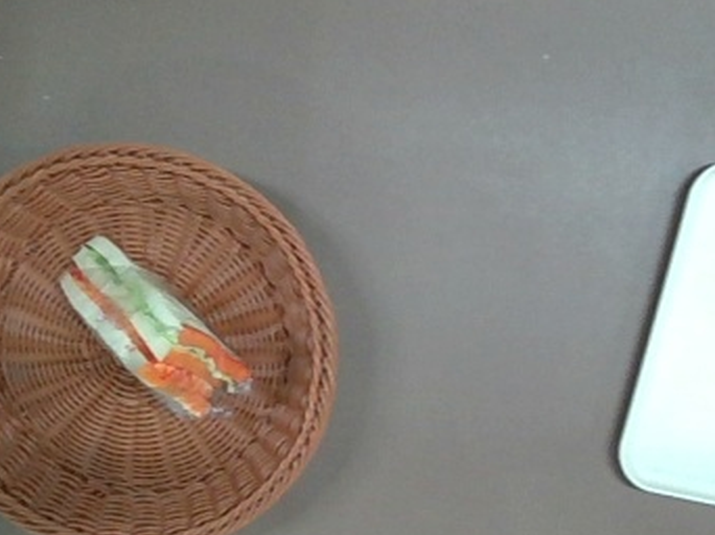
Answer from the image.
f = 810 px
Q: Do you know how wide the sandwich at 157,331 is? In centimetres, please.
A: Approximately 5.7 centimetres.
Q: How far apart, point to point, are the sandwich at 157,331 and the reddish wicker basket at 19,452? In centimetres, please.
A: Approximately 14.8 centimetres.
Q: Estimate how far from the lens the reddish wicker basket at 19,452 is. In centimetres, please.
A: Approximately 58.3 centimetres.
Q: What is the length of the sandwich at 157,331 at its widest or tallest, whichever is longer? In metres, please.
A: Approximately 0.146 metres.
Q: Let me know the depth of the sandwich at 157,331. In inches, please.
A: Approximately 21.2 inches.
